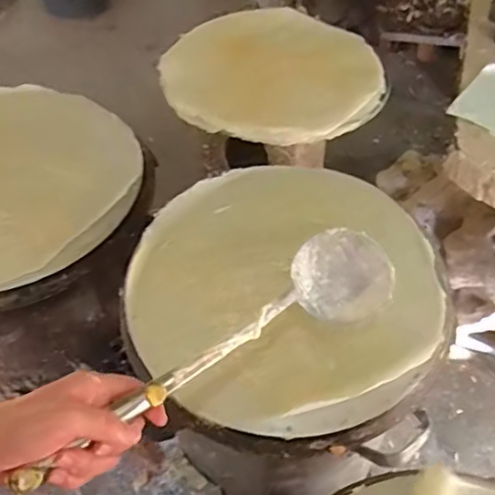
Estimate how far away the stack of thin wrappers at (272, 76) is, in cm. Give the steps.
Endpoints: (162, 90), (382, 65)
Actual size ~ 39.6 cm
Size in the image = sqrt((382 - 162)**2 + (90 - 65)**2) = 221 px
Focal length ~ 550 px
Depth = focal length * actual size / size in the image = 550 * 39.6 / 221 = 98.6 cm
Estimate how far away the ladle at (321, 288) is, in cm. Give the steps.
Endpoints: (9, 473), (395, 271)
Actual size ~ 36.5 cm
Size in the image = sqrt((395 - 9)**2 + (473 - 271)**2) = 436 px
Depth = focal length * actual size / size in the image = 550 * 36.5 / 436 = 46.0 cm
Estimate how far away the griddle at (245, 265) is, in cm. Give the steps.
Endpoints: (119, 308), (452, 308)
Actual size ~ 41.9 cm
Size in the image = 452 - 119 = 333 px
Depth = focal length * actual size / size in the image = 550 * 41.9 / 333 = 69.2 cm
